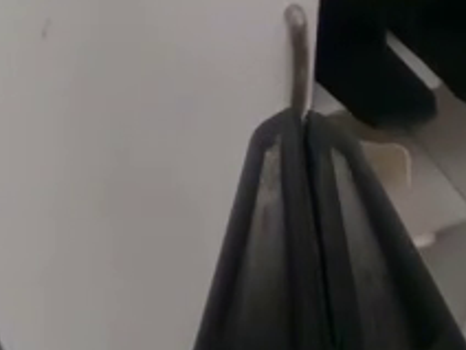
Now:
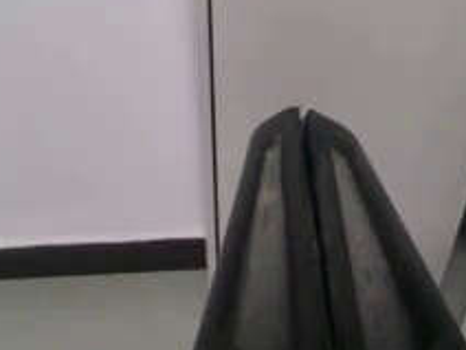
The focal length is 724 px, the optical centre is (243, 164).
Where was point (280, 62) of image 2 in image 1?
[35, 202]
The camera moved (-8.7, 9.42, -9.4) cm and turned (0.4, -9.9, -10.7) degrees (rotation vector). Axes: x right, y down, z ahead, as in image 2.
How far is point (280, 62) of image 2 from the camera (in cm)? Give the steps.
In image 1: (35, 202)
Lens distortion: small
Corrected for the turn = (35, 202) rotated by (-0.4, 9.9, 10.7) degrees = (161, 179)
Parallax in x = 161 - 280 = -119 px
Pixels from centre = 161 - 243 = -82 px
Depth = (focal length × move right - pixels from centre × move ahead) / parallax = (724 × (-8.7) - (-82) × (-9.4)) / (-119) = (-6298.8 - 770.8) / (-119) = -7069.6 / (-119) = 59.4 cm
